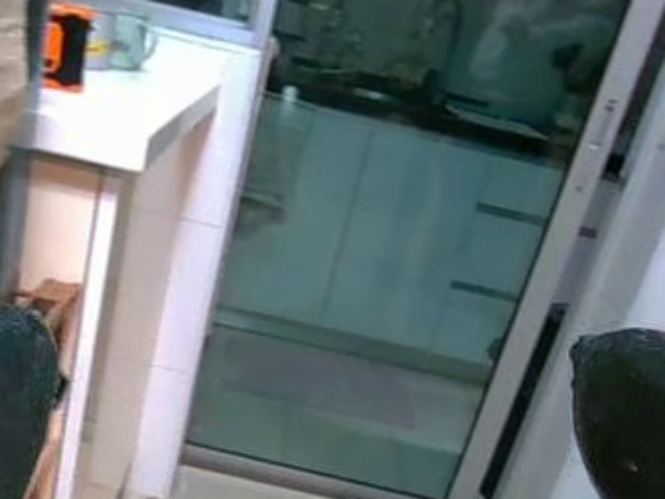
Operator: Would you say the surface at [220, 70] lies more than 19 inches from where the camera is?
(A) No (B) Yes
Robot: B
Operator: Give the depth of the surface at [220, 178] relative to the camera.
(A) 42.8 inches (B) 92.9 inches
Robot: A
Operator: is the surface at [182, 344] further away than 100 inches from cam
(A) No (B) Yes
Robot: A
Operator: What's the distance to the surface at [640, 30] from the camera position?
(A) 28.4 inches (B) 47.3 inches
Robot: B
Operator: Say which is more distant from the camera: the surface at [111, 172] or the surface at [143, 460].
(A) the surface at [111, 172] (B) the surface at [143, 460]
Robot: B
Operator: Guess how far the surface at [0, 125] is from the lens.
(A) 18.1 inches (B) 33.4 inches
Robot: A
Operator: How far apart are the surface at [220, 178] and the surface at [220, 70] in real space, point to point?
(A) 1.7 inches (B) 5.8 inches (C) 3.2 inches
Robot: B
